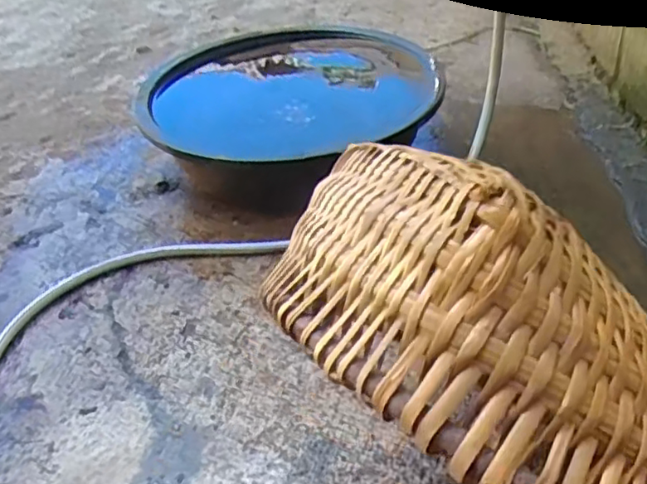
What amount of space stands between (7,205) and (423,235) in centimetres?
136.6

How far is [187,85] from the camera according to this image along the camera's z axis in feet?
4.932

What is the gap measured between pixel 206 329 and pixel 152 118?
0.542 meters

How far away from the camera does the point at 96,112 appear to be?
6.183 ft

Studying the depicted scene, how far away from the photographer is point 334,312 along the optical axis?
415mm

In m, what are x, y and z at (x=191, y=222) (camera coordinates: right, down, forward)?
(-0.290, -0.043, 1.347)

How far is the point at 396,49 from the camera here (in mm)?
1640

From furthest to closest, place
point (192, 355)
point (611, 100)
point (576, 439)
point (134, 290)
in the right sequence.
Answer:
1. point (611, 100)
2. point (134, 290)
3. point (192, 355)
4. point (576, 439)

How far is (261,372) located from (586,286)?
2.261 ft

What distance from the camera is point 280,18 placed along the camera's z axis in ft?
7.843

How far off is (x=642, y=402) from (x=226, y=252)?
973mm

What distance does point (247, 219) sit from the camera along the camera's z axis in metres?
1.375

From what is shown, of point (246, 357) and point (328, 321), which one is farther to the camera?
point (246, 357)

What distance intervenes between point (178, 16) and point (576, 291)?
2.437 m

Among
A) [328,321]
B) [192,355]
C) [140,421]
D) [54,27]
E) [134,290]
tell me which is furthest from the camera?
[54,27]

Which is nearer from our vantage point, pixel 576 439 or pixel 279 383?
pixel 576 439

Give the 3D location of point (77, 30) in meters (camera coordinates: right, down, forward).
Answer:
(-0.987, -0.850, 2.464)

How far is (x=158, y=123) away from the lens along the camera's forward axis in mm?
1349

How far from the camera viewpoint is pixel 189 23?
241.5 centimetres

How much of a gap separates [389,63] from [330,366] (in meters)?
1.367

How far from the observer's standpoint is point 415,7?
2.347 m

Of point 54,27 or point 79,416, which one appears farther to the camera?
point 54,27

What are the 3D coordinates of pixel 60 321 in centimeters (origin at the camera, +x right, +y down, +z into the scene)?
(-48.3, 14.6, 112.9)
